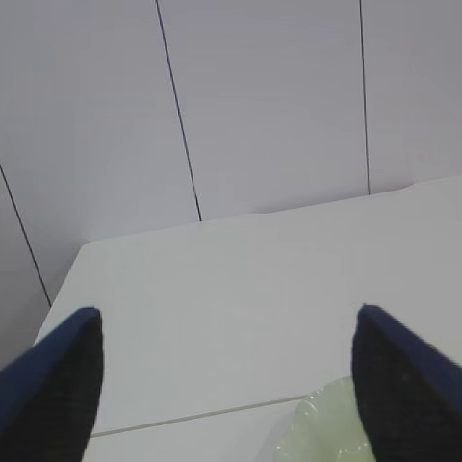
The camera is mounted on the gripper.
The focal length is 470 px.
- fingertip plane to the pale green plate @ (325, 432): 10.2 inches
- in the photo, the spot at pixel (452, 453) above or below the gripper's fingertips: below
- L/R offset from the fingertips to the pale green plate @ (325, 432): 4.0 inches right
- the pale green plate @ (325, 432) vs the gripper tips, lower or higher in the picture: lower
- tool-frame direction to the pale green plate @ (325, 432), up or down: down
